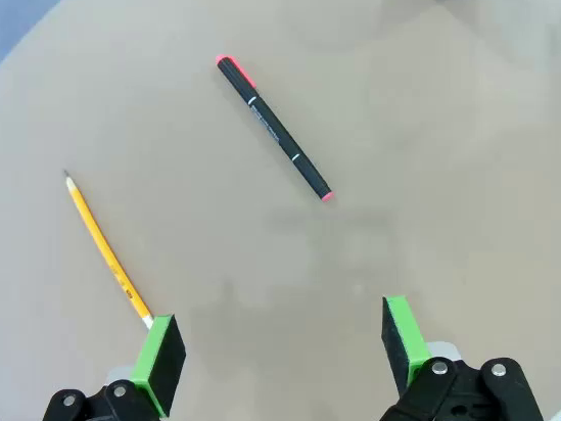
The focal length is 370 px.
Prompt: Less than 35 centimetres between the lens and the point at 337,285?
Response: Yep

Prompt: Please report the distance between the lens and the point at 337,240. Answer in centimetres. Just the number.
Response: 24.8

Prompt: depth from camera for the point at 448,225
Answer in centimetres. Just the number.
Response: 23.8

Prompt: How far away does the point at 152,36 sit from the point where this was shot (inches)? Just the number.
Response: 11.3

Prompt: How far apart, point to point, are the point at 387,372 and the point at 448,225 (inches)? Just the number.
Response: 4.3

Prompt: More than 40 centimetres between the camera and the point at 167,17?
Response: Nope

